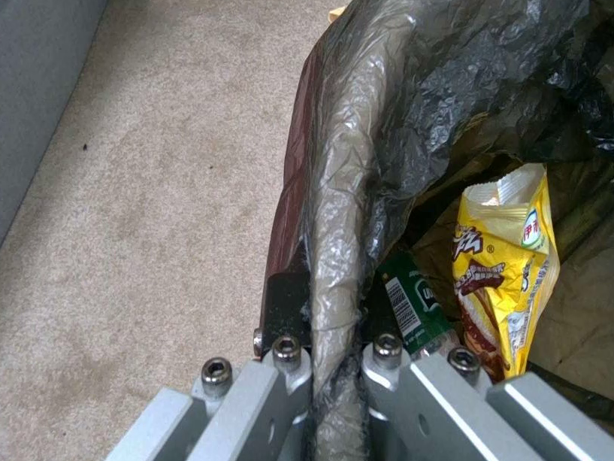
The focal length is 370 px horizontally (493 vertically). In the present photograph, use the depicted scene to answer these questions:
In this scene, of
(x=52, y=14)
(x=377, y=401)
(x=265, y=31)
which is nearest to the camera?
(x=377, y=401)

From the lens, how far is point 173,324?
1.578 feet

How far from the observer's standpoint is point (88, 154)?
646 millimetres

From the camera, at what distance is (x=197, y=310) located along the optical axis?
1.608ft

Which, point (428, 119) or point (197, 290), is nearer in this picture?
point (428, 119)

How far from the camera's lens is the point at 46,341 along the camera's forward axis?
1.545ft

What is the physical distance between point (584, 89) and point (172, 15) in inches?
35.36

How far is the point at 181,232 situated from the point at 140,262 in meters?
0.07

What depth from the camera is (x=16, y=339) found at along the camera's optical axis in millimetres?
472

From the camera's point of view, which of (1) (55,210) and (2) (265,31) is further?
(2) (265,31)

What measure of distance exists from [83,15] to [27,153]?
317mm

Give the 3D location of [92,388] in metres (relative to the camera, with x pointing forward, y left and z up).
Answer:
(0.441, 0.267, -0.148)

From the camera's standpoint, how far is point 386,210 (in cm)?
13.3

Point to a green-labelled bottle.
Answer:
[414, 302]

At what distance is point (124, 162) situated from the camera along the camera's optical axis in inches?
25.01

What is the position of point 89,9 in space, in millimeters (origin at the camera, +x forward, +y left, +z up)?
(814, 501, 381)

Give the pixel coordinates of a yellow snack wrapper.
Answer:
(509, 268)

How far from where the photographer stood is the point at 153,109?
704mm
